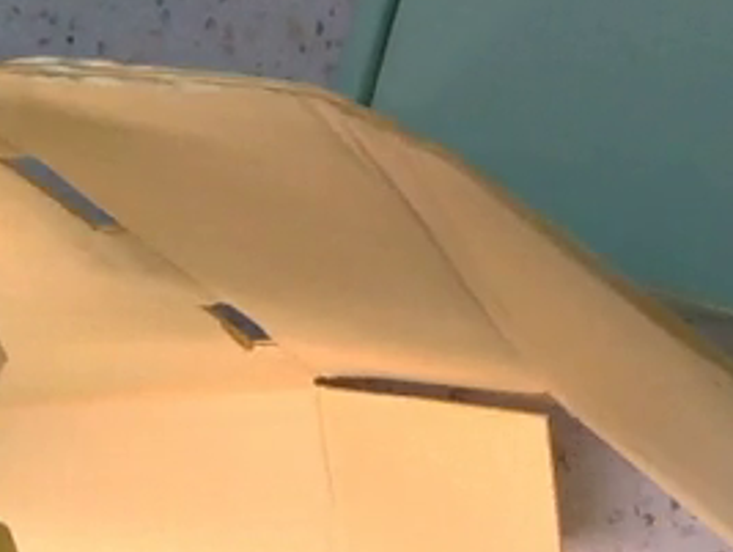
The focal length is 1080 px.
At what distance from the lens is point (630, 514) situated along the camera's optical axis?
178 mm

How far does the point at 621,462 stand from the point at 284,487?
0.059 meters

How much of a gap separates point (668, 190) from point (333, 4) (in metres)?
0.085

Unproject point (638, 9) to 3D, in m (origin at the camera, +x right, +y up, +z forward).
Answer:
(0.036, 0.036, 0.138)

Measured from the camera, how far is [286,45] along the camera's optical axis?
0.200 m

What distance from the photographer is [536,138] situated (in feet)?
0.470

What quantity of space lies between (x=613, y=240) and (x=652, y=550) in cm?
6.4

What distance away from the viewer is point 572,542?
181 mm

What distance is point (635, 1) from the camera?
0.138 meters

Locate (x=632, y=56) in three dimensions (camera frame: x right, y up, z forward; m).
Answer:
(0.035, 0.029, 0.138)

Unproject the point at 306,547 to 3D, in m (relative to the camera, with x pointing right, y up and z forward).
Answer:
(-0.010, -0.047, 0.195)

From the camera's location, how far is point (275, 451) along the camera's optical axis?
0.194 meters

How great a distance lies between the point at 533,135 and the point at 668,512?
7.2 centimetres

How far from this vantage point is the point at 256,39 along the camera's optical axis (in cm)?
20.2

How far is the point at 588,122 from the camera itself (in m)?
0.141

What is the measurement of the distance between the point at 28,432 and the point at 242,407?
0.042m

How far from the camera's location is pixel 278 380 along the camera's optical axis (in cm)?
19.1
